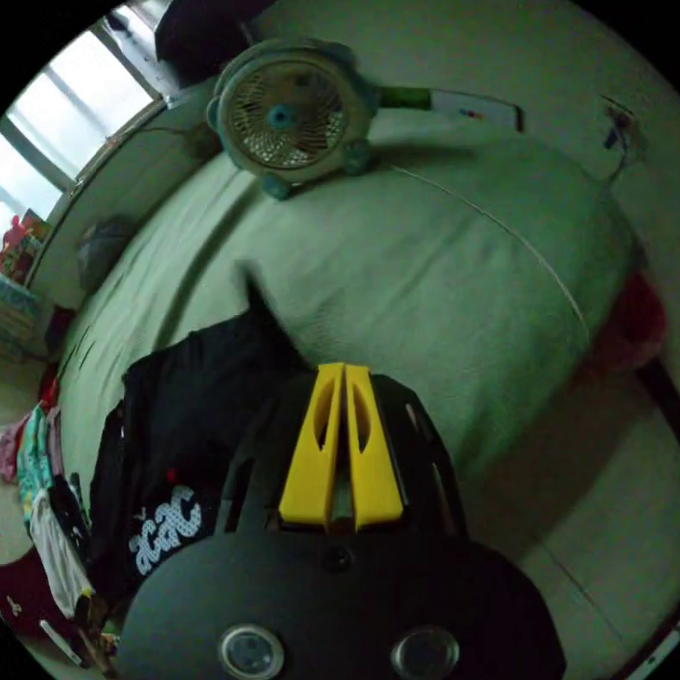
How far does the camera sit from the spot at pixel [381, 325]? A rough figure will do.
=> 31 cm or so.
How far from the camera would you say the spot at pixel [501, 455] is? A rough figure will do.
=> Its depth is about 24 cm.
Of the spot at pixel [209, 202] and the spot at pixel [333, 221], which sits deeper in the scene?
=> I'd go with the spot at pixel [209, 202].
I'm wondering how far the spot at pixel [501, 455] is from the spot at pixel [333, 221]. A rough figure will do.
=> Just about 44 cm.
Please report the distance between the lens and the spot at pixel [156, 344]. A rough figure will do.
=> Roughly 43 cm.
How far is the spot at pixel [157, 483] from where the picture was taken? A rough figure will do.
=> Close to 32 cm.
